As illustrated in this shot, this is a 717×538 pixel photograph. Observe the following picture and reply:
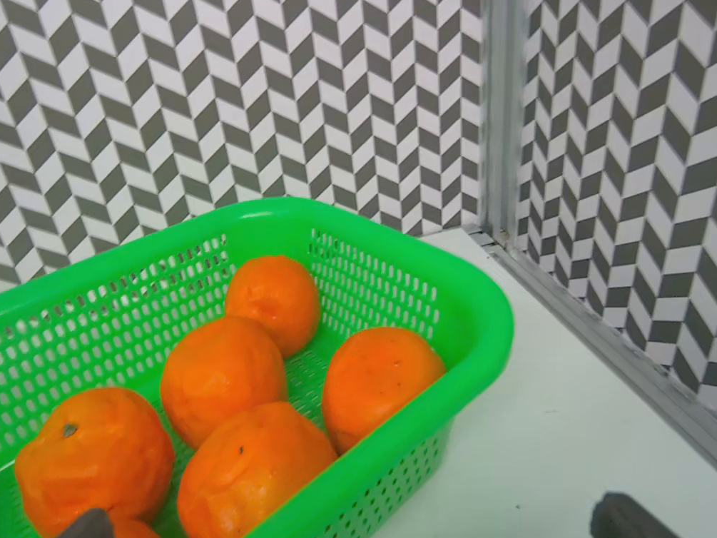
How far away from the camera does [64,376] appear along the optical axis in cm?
30.4

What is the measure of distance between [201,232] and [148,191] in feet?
0.41

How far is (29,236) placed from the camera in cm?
42.1

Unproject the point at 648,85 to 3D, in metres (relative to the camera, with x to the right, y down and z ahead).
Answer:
(0.190, -0.115, 0.329)

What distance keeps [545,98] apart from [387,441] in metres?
0.36

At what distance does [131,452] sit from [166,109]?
11.10 inches

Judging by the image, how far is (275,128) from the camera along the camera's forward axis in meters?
0.44

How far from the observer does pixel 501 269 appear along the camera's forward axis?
45.9cm

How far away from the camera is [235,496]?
0.648 feet

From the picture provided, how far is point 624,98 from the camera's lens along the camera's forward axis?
0.35 metres

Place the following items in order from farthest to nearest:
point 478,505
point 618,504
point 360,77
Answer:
point 360,77, point 478,505, point 618,504

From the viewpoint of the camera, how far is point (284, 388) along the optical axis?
29.4cm

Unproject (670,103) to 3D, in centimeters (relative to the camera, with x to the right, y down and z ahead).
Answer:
(19.5, -9.9, 31.5)

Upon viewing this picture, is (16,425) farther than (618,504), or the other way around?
(16,425)

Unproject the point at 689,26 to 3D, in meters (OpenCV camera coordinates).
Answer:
(0.190, -0.133, 0.287)

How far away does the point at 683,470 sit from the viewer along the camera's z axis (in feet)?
0.95

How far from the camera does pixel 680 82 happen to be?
30.4 cm

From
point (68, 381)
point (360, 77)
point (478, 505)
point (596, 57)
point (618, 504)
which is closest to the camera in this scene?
point (618, 504)

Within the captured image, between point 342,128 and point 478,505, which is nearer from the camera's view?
point 478,505

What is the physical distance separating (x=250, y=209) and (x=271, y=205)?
0.056 ft

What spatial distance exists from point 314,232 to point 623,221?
0.23 metres

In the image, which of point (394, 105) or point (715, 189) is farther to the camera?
point (394, 105)

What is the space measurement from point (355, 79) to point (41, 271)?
346mm
